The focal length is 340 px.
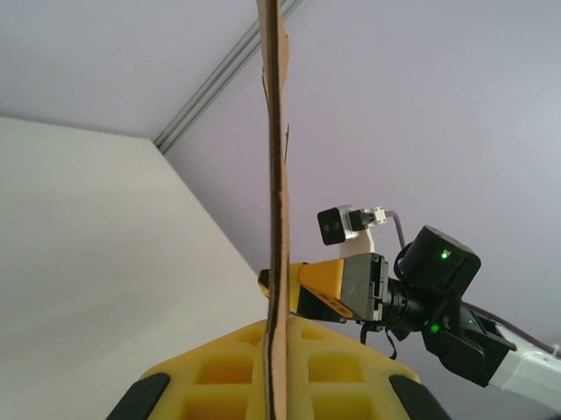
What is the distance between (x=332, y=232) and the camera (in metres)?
0.390

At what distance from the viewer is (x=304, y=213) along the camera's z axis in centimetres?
78.5

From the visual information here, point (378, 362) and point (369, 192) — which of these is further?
point (369, 192)

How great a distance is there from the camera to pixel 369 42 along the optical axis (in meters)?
0.693

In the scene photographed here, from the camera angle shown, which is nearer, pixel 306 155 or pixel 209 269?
pixel 209 269

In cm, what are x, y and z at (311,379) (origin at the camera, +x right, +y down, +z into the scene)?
(0.7, 3.5, 7.1)

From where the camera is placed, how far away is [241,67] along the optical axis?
0.778 m

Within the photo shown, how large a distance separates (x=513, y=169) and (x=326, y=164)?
14.10 inches

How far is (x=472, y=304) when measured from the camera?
0.705 m

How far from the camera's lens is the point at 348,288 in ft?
0.975

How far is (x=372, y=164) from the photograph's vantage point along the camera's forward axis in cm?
72.6

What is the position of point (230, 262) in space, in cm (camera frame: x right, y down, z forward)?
(-10.0, 11.2, 73.0)

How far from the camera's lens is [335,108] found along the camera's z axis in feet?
2.404

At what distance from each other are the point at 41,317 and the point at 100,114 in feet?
1.371

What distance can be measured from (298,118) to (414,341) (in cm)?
55.5

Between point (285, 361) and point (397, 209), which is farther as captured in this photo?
point (397, 209)

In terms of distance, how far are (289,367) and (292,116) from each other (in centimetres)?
73.6
